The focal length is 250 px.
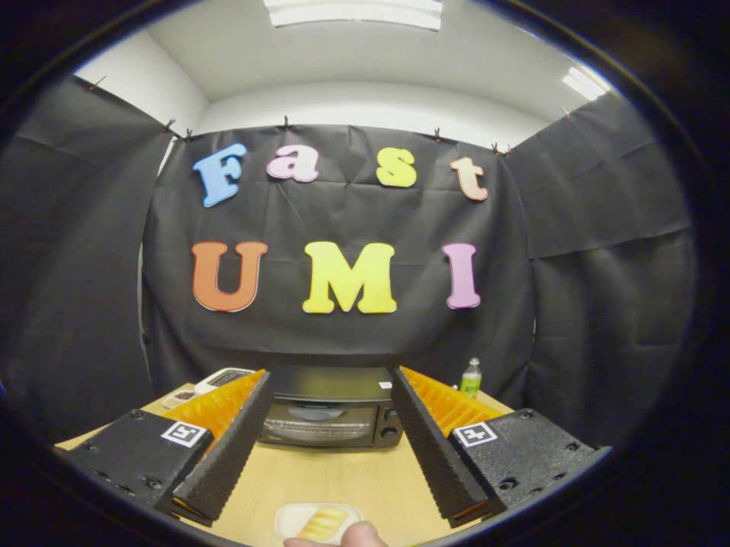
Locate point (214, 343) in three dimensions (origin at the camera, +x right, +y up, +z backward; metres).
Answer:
(-0.551, -0.301, -0.744)

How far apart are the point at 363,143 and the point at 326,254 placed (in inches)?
26.69

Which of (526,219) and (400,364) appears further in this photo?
(526,219)

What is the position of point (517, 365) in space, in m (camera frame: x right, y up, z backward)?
(0.717, -0.471, -0.879)

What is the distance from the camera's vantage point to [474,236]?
99.4 cm

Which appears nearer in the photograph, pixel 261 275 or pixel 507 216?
pixel 261 275

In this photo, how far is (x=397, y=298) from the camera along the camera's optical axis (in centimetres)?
91.7

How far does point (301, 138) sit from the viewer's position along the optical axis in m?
1.010

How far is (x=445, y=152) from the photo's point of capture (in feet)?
3.675

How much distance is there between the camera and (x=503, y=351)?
90.3cm

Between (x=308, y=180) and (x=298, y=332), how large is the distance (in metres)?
0.719

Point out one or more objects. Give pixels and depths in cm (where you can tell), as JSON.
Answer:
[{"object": "small green bottle", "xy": [470, 377], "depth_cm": 60.1}, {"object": "counter", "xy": [329, 474]}, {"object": "small pale dish", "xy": [299, 517]}, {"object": "toaster oven", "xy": [329, 413], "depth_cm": 39.1}]

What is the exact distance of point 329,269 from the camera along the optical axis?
91.2 centimetres

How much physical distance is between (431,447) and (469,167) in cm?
135.1

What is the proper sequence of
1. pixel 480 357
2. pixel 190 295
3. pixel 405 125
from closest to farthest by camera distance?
1. pixel 190 295
2. pixel 480 357
3. pixel 405 125

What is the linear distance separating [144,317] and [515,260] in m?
1.680

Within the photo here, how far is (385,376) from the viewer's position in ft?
1.922

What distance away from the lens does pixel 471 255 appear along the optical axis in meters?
0.971
